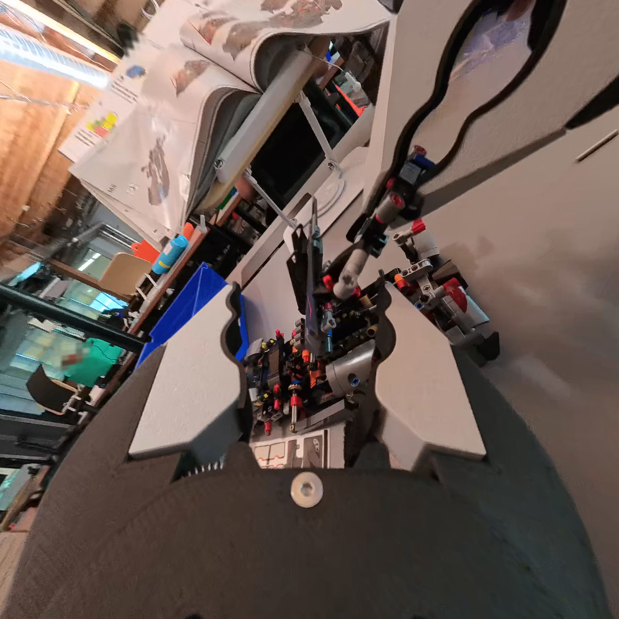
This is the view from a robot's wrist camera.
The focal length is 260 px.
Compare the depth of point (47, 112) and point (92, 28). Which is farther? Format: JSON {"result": "point (47, 112)"}
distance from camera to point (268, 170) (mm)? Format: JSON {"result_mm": 1205}
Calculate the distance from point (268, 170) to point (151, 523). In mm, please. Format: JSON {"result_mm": 1355}
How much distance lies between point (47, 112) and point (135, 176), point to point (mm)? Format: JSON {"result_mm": 6141}
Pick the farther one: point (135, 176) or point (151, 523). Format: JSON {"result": "point (135, 176)"}
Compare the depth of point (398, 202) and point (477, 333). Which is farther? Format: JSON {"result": "point (477, 333)"}
